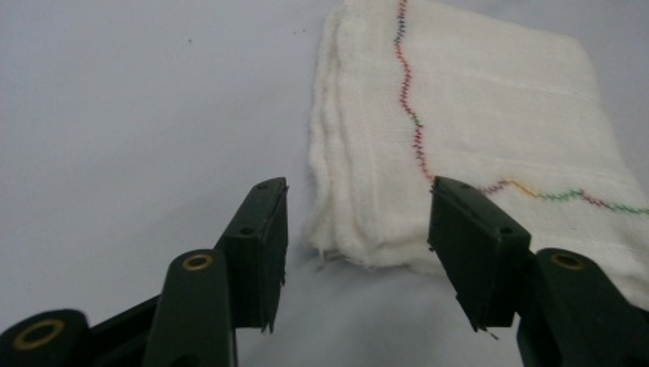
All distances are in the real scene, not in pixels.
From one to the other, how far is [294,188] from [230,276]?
77 mm

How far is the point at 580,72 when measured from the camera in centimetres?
17.1

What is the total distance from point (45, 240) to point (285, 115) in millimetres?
112

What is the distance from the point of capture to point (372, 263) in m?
0.13

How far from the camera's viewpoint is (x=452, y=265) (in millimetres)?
87

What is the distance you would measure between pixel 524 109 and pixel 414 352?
0.400 ft

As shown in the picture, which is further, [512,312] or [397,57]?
[397,57]

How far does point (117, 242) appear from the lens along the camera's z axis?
0.13 meters

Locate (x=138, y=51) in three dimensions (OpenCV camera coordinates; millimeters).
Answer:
(-100, -71, 176)

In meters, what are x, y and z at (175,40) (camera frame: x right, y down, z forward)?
(-0.082, -0.079, 0.181)

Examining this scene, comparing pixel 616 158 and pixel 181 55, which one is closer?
pixel 616 158

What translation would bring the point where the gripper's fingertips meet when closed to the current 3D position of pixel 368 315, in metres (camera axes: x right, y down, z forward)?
(0.007, 0.042, 0.011)

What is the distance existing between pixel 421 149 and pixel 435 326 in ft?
0.23

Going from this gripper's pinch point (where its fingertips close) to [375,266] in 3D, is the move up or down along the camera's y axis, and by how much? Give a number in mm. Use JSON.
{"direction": "down", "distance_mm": 25}

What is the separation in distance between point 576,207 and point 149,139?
18.8cm

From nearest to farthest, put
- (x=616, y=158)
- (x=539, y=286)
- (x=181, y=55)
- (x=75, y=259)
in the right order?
(x=539, y=286), (x=75, y=259), (x=616, y=158), (x=181, y=55)

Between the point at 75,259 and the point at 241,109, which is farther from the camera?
the point at 241,109

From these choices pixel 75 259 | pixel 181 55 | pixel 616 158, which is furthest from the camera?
pixel 181 55

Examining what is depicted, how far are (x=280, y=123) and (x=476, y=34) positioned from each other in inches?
4.53

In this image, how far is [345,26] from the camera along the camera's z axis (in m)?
0.17

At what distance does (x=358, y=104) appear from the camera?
0.15 meters

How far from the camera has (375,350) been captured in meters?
0.12

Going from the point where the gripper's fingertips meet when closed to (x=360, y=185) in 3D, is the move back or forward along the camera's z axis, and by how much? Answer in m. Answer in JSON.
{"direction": "forward", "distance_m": 0.020}

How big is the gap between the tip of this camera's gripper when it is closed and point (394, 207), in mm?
17

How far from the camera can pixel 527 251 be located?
69mm

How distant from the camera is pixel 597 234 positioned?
0.413 ft

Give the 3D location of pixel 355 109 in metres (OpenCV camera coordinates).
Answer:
(0.014, -0.034, 0.152)
